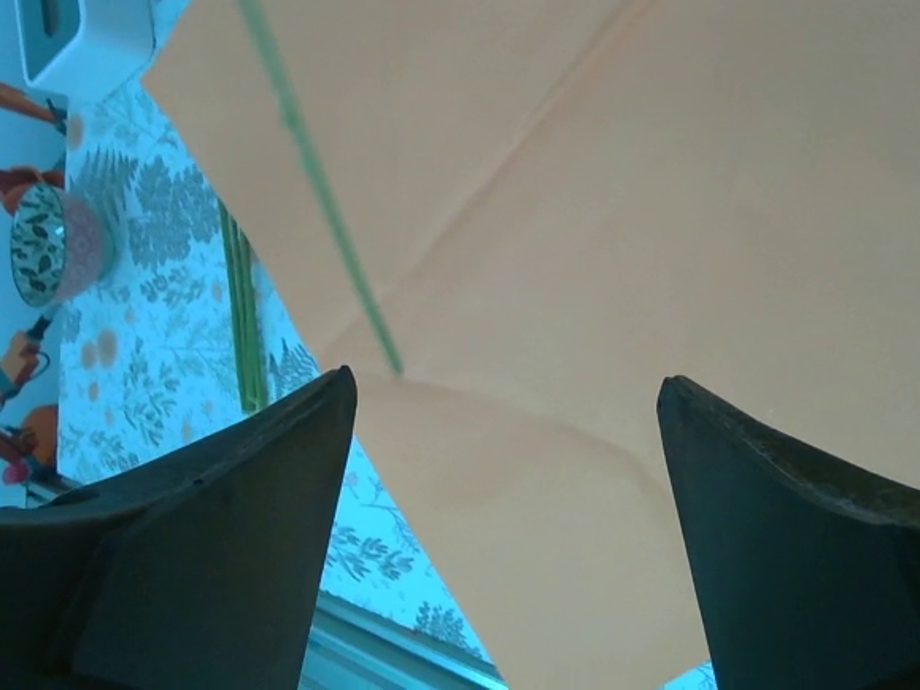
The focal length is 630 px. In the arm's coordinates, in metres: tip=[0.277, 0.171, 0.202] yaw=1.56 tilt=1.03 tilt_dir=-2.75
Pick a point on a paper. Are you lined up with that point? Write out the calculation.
Paper: at (711, 156)
Spot straight below the gripper: (719, 357)
Offset right in the image ≈ -0.002 m
Offset up in the image ≈ 0.100 m
Image right, in the arm's axes = (cos(yaw), sin(yaw)) = (cos(1.56), sin(1.56)) = (0.011, 1.000)
Image up, in the arm's axes = (-sin(yaw), cos(yaw)) = (-1.000, 0.011)
Move = offset right × image right + offset up × image up = -0.002 × (0.011, 1.000) + 0.100 × (-1.000, 0.011) = (-0.100, -0.001) m
Target = tip + move = (0.277, 0.171) + (-0.100, -0.001) = (0.177, 0.170) m
Distance to move = √((-0.100)² + (-0.001)²) = 0.100 m
Lined up (within 0.02 m)? 0.100 ≥ 0.02, so no
